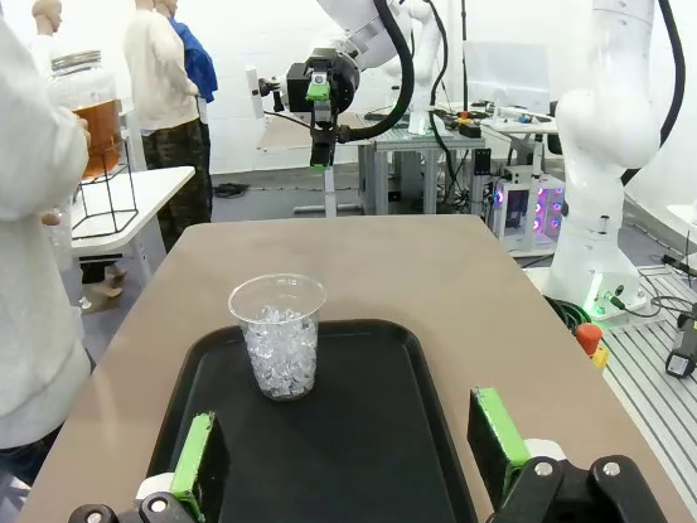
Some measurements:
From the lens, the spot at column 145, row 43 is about 1.783 metres away.
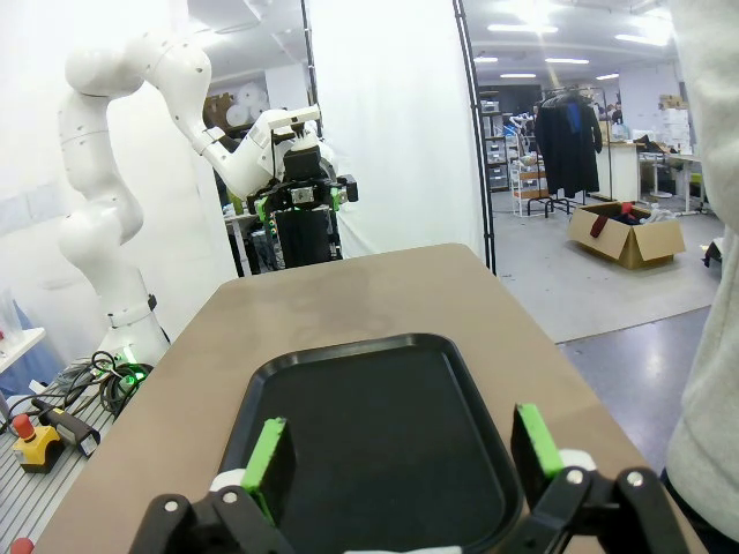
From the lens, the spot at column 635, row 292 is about 2.486 metres away.
